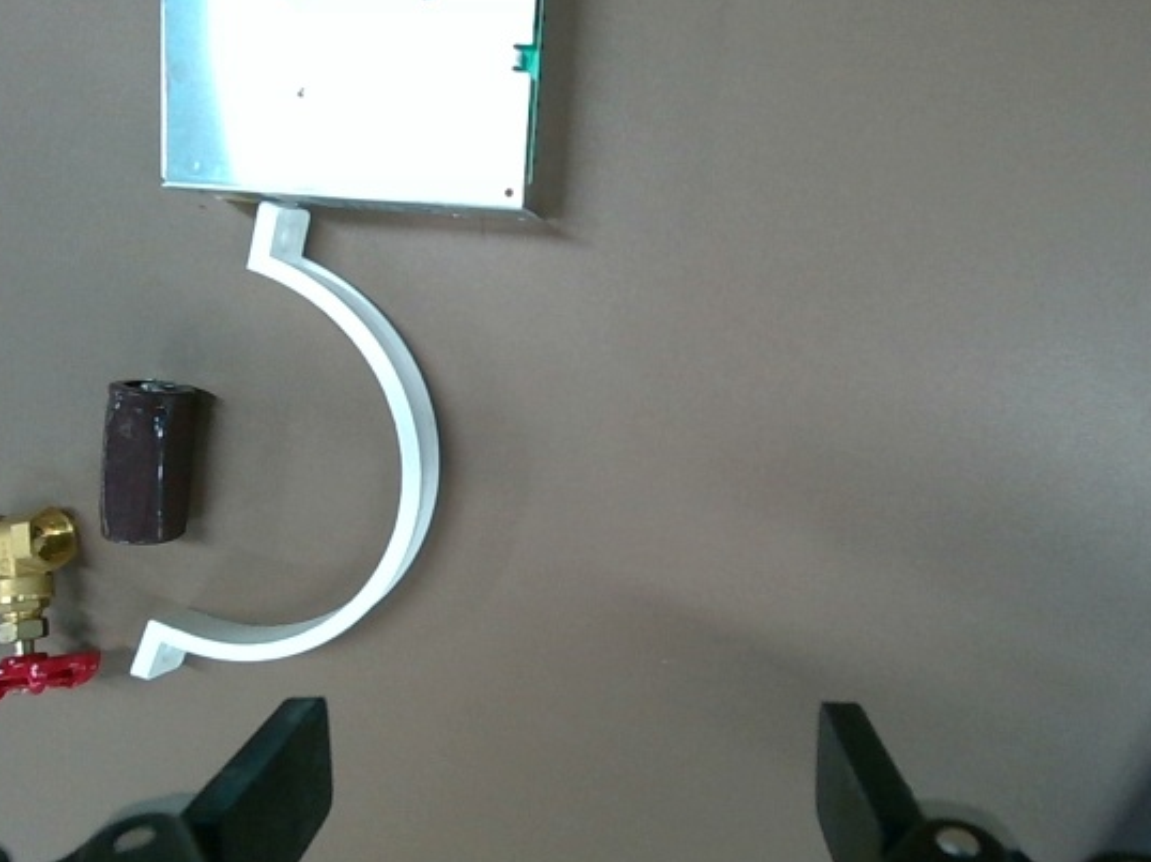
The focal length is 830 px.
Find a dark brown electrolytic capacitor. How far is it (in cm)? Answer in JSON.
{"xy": [150, 413], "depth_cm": 31.6}
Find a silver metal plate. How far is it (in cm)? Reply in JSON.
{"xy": [354, 50], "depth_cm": 27.4}
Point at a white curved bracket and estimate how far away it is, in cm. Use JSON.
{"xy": [178, 636], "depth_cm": 32.7}
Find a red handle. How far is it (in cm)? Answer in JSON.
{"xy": [41, 670], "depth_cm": 32.3}
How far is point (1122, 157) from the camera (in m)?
0.291
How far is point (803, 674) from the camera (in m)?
0.328
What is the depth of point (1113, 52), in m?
0.286
